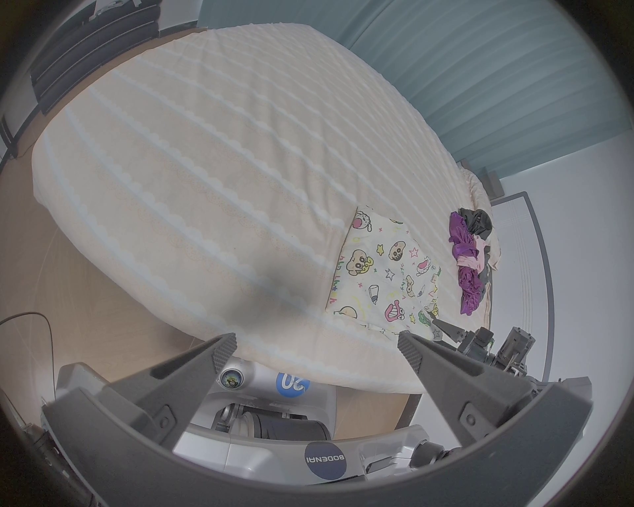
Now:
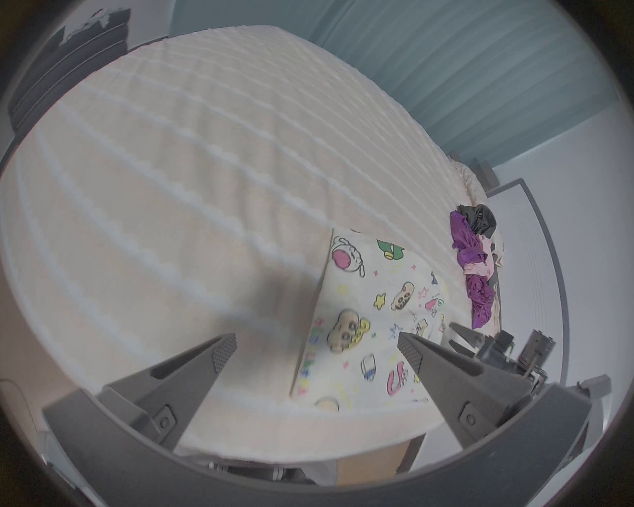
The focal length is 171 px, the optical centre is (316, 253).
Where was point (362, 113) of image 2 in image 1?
[385, 121]
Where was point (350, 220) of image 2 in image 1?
[371, 204]
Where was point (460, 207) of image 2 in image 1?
[460, 209]
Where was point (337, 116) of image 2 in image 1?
[365, 123]
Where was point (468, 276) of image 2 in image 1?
[460, 267]
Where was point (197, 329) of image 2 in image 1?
[277, 255]
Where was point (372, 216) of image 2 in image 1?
[386, 203]
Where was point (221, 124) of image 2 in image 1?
[286, 123]
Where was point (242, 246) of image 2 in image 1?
[306, 208]
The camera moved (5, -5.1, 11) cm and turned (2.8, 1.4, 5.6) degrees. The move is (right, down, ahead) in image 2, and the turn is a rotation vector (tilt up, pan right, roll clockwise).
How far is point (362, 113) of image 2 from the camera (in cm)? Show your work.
Match in image 1: (385, 121)
Lens distortion: too large to triangulate
Depth by eye ≈ 42.5 cm
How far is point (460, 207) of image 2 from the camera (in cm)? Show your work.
Match in image 1: (460, 209)
Lens distortion: too large to triangulate
Depth by eye ≈ 60.8 cm
